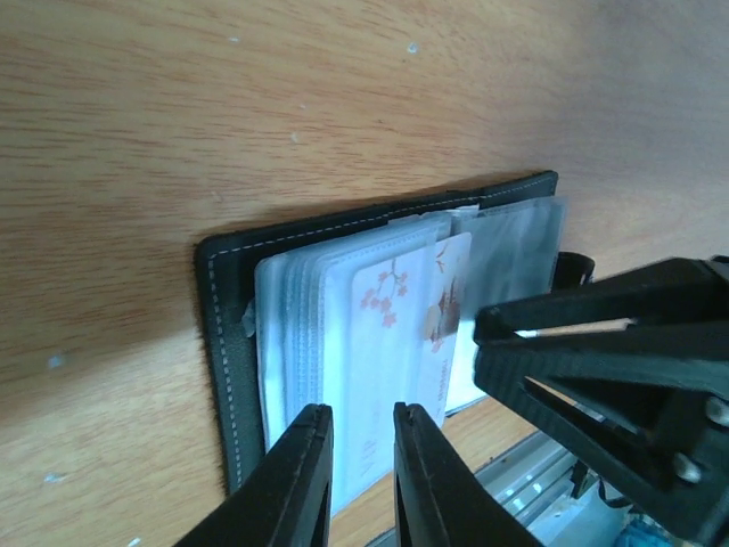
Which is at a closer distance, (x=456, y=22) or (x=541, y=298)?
(x=456, y=22)

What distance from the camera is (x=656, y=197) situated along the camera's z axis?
29.7 cm

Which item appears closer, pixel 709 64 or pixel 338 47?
pixel 338 47

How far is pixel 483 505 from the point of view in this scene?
0.06 m

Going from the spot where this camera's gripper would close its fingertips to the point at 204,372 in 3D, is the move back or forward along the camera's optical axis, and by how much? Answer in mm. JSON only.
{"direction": "forward", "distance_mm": 19}

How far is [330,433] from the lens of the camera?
3.65 inches

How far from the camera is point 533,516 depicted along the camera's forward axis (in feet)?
1.16

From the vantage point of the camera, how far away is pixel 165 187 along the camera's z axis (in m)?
0.09

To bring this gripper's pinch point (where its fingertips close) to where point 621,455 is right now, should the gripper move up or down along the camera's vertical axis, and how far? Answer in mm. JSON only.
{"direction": "down", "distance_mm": 23}

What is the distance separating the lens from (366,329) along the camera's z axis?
128mm

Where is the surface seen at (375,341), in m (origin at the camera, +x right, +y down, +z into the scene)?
(0.004, 0.021, 0.132)

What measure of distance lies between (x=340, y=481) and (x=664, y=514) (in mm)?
96

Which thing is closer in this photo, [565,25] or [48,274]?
[48,274]

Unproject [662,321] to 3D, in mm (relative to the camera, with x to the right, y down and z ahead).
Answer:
(104, 18, 152)

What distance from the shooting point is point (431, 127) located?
0.448 ft

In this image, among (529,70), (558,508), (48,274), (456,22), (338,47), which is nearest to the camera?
(48,274)

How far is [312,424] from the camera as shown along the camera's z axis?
83mm

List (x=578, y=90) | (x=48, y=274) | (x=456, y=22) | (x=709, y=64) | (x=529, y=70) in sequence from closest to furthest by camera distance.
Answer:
(x=48, y=274)
(x=456, y=22)
(x=529, y=70)
(x=578, y=90)
(x=709, y=64)

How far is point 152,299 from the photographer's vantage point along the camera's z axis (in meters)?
0.10

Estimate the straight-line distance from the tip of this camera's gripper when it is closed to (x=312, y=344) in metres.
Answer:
0.03

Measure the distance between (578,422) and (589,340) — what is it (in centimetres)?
2.9

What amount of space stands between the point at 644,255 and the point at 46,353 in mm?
359

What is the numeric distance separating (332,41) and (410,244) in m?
0.06

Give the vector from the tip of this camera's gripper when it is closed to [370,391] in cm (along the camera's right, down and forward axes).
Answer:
(0.2, 0.4, 4.5)

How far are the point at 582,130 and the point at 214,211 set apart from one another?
0.564 ft

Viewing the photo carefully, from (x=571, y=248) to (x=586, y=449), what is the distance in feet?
0.41

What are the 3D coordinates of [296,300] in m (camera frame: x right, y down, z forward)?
(-0.016, 0.008, 0.112)
